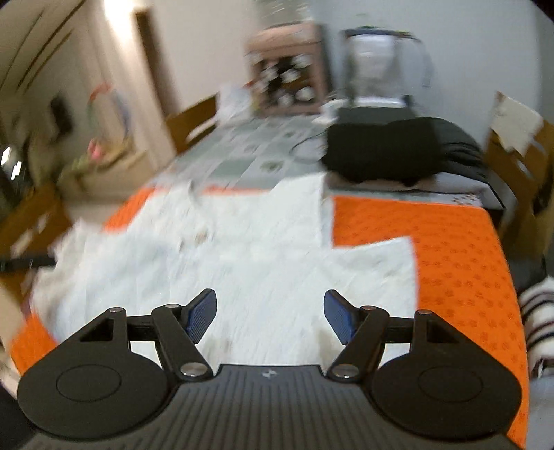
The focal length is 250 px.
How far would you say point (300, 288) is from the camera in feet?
0.907

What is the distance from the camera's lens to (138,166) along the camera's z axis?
2.640 meters

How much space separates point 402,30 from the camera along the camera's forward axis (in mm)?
642

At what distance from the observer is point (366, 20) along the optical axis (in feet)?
2.185

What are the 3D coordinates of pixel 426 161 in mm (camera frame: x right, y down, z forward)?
(264, -118, 359)

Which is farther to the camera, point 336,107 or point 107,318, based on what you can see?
point 336,107

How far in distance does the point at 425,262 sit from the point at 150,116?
309.2cm

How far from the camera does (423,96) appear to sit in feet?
2.155

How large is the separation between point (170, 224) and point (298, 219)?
229 millimetres

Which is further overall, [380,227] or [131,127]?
[131,127]

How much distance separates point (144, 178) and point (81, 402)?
3128 mm

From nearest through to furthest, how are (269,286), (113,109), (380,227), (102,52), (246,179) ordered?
(269,286)
(380,227)
(246,179)
(102,52)
(113,109)

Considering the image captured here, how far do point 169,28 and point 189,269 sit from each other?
1.316m

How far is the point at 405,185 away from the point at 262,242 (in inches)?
10.71

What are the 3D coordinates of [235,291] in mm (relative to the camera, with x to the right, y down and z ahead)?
(-38, 69, 297)

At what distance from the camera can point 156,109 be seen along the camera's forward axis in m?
2.620

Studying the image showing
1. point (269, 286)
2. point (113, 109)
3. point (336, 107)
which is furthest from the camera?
point (113, 109)

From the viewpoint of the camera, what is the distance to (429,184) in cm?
38.9

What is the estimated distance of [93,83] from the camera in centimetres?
227.0

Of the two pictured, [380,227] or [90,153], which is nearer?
[380,227]

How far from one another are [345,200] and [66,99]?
4.216 meters

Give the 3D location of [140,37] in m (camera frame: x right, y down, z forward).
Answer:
(-1.466, -2.240, 2.060)

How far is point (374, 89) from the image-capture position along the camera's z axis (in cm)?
64.3
